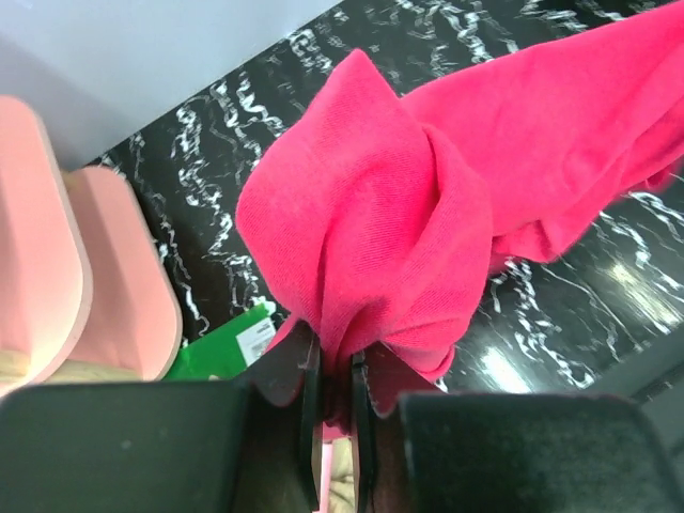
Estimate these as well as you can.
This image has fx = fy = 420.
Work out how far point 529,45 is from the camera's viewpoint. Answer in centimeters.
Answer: 62.0 centimetres
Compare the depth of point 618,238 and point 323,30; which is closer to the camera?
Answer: point 618,238
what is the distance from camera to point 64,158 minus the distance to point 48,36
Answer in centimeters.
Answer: 14.9 centimetres
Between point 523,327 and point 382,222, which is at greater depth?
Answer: point 523,327
